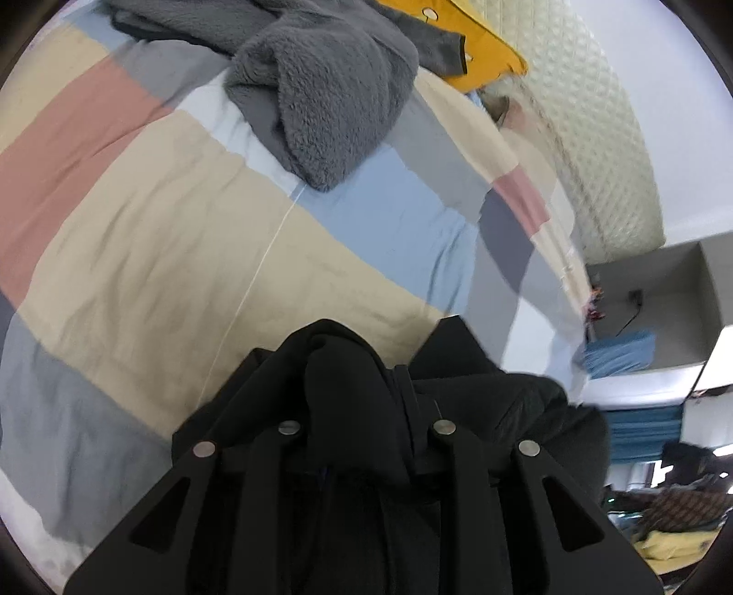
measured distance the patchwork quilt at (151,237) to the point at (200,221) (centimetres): 4.5
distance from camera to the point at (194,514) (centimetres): 4.2
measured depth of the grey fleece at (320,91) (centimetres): 20.6
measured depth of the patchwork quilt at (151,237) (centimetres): 17.2
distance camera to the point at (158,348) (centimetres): 16.4
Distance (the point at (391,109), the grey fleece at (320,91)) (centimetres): 12.1
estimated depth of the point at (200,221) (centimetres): 20.0
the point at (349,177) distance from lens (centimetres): 29.6
